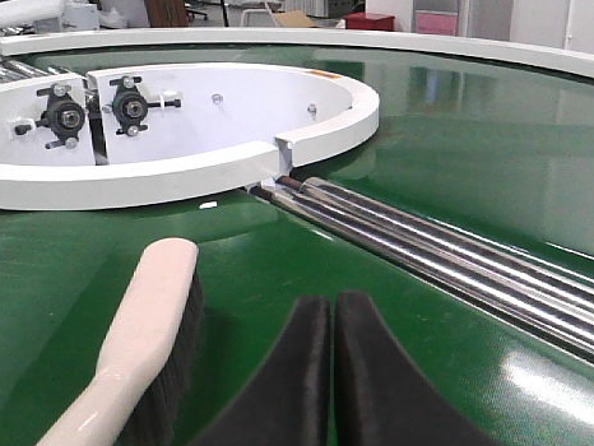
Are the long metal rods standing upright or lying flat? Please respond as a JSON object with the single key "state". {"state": "lying flat"}
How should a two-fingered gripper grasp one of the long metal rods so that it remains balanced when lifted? Across its width, near the middle
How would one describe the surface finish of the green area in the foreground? Smooth and glossy
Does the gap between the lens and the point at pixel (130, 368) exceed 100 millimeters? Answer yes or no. Yes
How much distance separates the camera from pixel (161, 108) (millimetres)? 1136 millimeters
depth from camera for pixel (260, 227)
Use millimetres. 597 millimeters
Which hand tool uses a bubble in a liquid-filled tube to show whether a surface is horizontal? A spirit level
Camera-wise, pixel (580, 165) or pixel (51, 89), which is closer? Pixel (580, 165)
